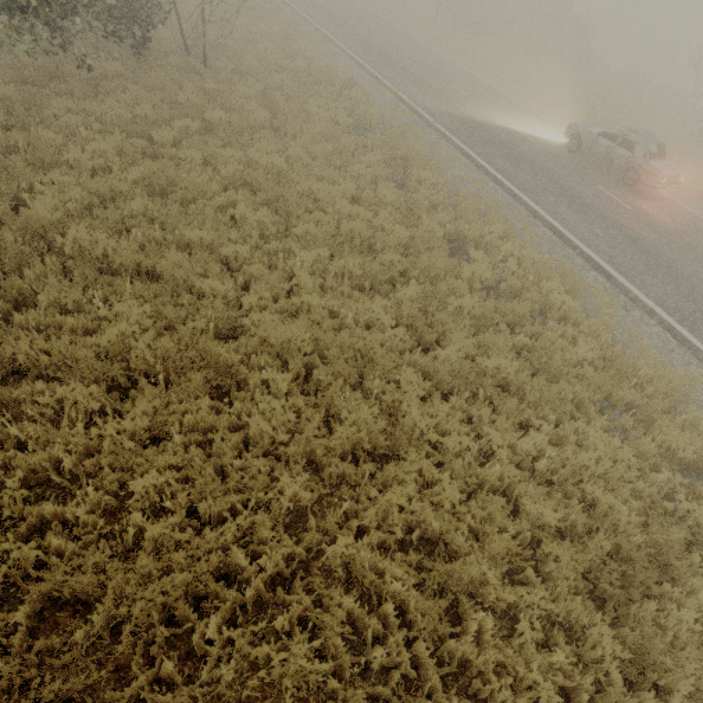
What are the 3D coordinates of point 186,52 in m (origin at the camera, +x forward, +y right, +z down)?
(14.93, -5.11, -9.38)

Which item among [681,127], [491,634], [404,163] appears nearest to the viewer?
[491,634]

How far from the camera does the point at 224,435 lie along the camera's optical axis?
5139mm

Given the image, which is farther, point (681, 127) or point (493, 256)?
point (681, 127)

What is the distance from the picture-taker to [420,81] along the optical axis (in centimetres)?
1972

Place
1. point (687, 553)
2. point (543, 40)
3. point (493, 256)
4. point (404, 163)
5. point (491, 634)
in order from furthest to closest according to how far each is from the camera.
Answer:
point (543, 40)
point (404, 163)
point (493, 256)
point (687, 553)
point (491, 634)

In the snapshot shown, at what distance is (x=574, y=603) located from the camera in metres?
4.47

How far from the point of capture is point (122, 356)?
6061 mm

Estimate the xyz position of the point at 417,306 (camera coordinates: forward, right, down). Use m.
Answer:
(7.82, 1.19, -0.78)

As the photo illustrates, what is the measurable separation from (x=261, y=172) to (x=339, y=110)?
5.89 meters

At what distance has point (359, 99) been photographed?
608 inches

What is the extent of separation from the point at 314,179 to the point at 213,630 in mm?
8584

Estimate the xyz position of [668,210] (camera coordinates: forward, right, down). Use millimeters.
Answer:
(14070, 10403, -4583)

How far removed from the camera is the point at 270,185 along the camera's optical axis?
31.4 feet

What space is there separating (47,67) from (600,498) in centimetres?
1489

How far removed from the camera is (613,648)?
4038 mm

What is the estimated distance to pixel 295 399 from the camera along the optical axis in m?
5.86

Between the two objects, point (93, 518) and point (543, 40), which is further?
point (543, 40)

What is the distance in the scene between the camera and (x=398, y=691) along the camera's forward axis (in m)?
3.91

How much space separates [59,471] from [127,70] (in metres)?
13.0

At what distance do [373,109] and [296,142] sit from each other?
3.49 metres
